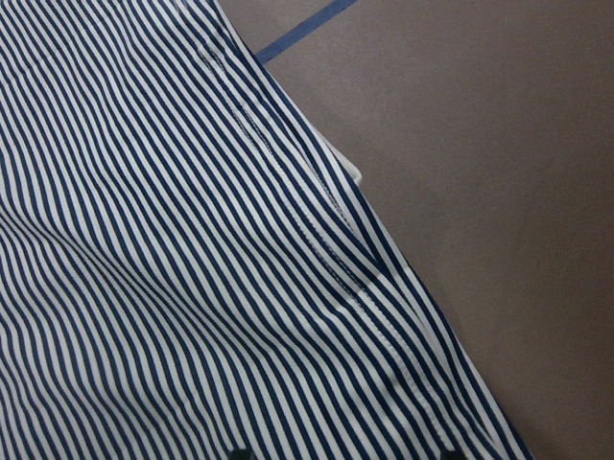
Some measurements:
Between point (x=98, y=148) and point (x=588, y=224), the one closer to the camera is point (x=588, y=224).
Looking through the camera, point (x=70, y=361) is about 24.4 cm away.
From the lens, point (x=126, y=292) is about 24.7 cm away.
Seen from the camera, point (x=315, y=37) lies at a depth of 27.4 cm.
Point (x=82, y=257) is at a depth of 25.5 cm.
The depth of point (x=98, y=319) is 25.1 cm.
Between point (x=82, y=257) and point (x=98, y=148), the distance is 7.1 cm.
